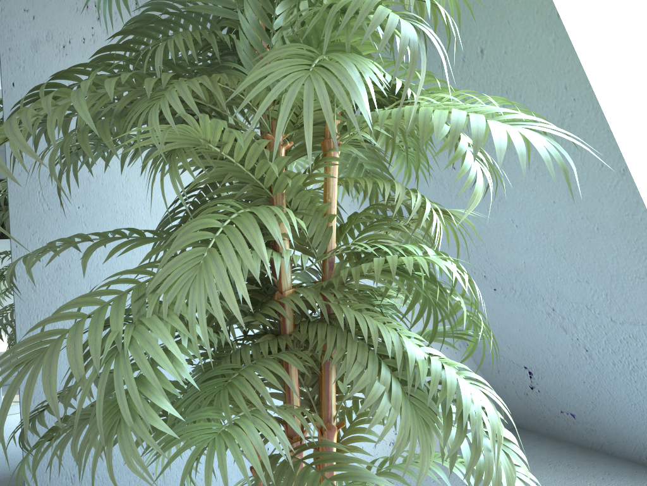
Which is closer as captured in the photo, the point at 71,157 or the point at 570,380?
the point at 71,157

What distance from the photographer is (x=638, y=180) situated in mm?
1511

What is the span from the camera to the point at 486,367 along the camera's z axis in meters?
2.70

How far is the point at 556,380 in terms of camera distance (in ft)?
7.79

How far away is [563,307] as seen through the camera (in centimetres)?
203

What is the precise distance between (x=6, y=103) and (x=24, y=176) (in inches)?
8.8

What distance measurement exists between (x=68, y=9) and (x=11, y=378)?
1.17 m

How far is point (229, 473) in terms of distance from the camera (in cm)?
205

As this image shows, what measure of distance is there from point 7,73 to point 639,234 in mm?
1926

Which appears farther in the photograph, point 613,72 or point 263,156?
point 613,72

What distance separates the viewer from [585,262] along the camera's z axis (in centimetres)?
181

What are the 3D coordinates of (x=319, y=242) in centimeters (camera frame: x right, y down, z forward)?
(-1, 0, 97)

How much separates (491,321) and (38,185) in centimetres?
181

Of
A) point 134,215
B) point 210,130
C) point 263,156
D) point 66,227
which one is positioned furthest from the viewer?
point 134,215

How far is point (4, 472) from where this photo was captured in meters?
1.68

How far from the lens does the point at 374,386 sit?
0.78 meters

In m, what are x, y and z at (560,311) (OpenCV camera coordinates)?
(0.87, 0.25, 2.06)

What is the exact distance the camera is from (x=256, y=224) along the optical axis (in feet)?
2.51

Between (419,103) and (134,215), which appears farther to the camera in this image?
(134,215)

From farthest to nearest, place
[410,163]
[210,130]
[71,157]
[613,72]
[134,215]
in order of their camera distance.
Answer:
[134,215], [613,72], [410,163], [71,157], [210,130]

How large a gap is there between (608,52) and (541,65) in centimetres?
17

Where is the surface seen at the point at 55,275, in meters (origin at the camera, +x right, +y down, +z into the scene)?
(-0.84, 0.10, 1.75)

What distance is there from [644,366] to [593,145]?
0.91 metres
